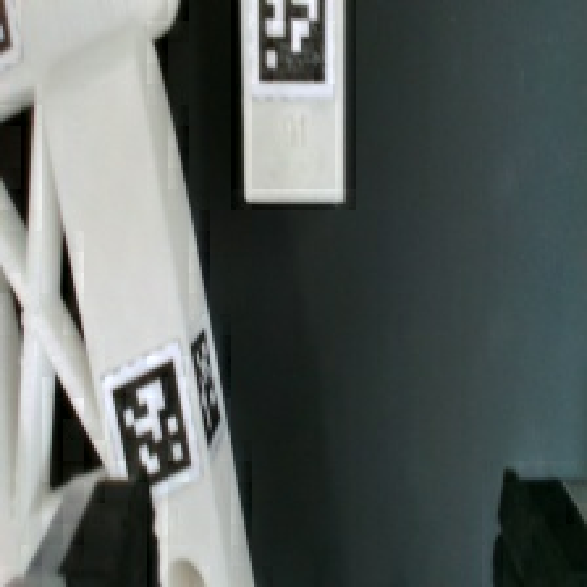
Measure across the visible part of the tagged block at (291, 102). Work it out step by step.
Real span ≈ 3.1 cm
Edge pixels: (242, 102), (344, 102)
Apparent span = 344 - 242 = 102 px
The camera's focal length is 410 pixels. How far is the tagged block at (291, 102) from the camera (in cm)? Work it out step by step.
Distance from the camera = focal length × real span / apparent span = 410 × 3.1 / 102 = 12.5 cm
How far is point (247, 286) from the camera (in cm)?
15.9
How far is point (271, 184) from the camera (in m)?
0.127
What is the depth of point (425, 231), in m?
0.158
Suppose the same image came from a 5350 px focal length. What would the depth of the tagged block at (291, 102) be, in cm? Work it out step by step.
Distance from the camera = focal length × real span / apparent span = 5350 × 3.1 / 102 = 162.6 cm
